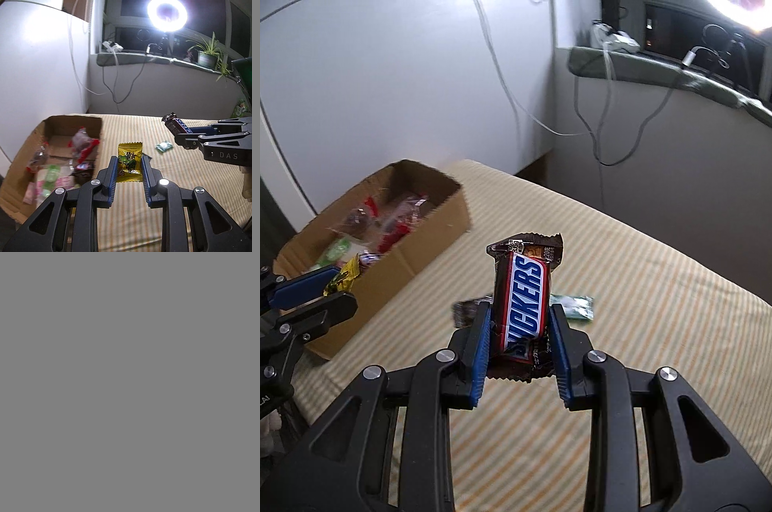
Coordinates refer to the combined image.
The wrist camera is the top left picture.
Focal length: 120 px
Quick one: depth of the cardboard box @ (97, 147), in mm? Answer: About 214 mm from the camera.
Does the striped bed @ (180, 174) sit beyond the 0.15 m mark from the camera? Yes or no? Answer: yes
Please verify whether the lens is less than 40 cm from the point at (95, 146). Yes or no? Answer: yes
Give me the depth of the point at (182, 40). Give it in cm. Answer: 103.5 cm or so.
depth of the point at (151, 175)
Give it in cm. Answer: The depth is 8.4 cm.
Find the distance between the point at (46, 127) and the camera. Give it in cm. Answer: Its depth is about 27.2 cm.
